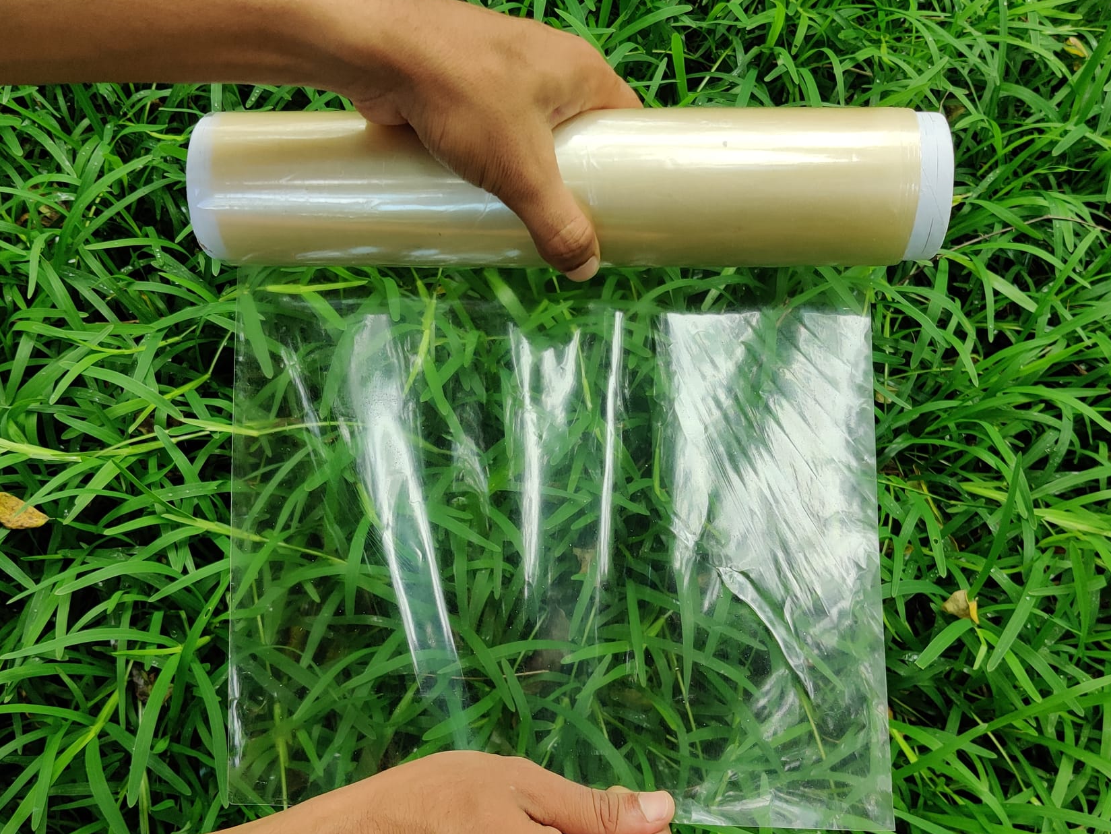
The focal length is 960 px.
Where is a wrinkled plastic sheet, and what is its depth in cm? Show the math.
Location: (558, 539)
Opposite edges: (235, 480), (876, 599)
Apparent size = √((876 - 235)² + (599 - 480)²) = 652 px
Real size ≈ 30.6 cm
Depth = focal length × real size / apparent size = 960 × 30.6 / 652 = 45.1 cm
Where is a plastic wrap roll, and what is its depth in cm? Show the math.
Location: (601, 167)
Opposite edges: (186, 189), (952, 183)
Apparent size = √((952 - 186)² + (189 - 183)²) = 766 px
Real size ≈ 33.0 cm
Depth = focal length × real size / apparent size = 960 × 33.0 / 766 = 41.4 cm
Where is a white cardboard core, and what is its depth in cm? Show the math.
Location: (932, 187)
Opposite edges: (925, 259), (938, 113)
Apparent size = √((938 - 925)² + (259 - 113)²) = 147 px
Real size ≈ 6.2 cm
Depth = focal length × real size / apparent size = 960 × 6.2 / 147 = 40.5 cm
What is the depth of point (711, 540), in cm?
44.7
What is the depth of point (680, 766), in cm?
43.4
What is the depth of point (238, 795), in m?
0.439
